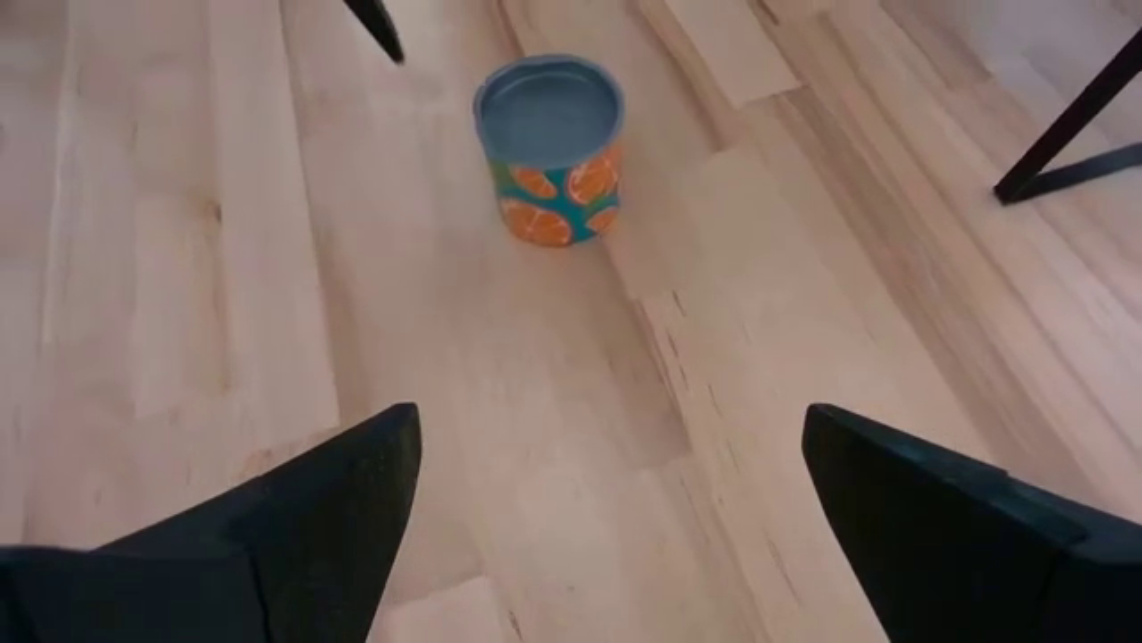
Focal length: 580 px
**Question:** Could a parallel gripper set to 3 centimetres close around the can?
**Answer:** no

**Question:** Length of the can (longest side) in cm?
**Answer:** 8.4 centimetres

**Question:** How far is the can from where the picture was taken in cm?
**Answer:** 25.0 centimetres

